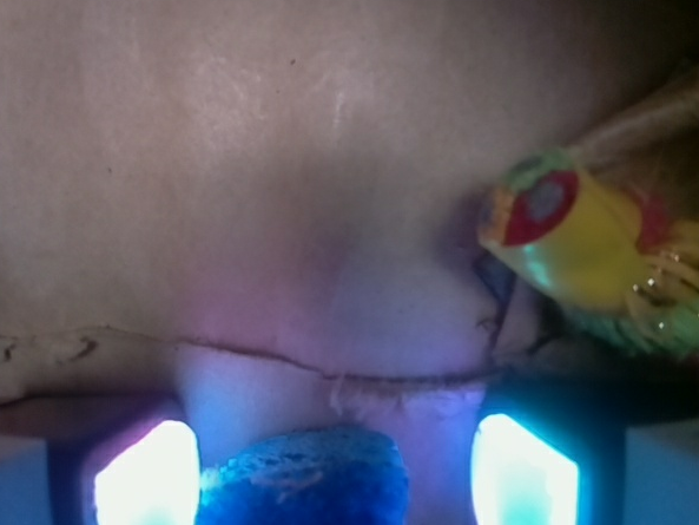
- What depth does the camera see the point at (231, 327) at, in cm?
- 9.2 cm
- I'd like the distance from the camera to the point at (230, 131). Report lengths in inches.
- 3.3 in
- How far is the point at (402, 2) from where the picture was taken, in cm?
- 7.8 cm
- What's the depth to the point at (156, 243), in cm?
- 8.8 cm
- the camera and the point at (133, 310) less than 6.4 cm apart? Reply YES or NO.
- NO
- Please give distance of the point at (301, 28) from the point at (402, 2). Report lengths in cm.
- 2.1 cm
